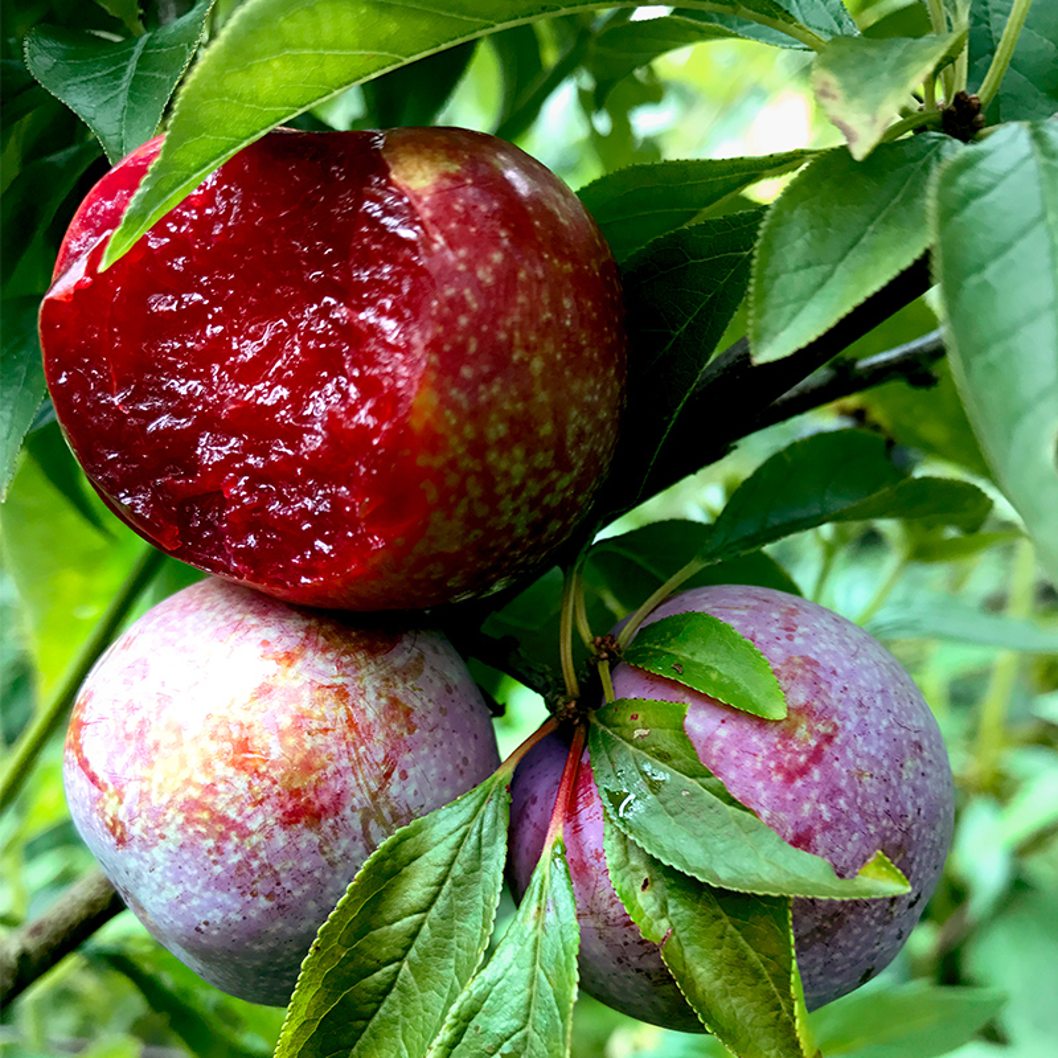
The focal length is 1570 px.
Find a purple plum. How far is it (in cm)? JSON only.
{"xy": [787, 780], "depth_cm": 17.3}
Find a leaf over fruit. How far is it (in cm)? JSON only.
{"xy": [705, 811], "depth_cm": 16.6}
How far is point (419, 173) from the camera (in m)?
0.171
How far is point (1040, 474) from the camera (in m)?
0.134
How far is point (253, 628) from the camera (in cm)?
18.5
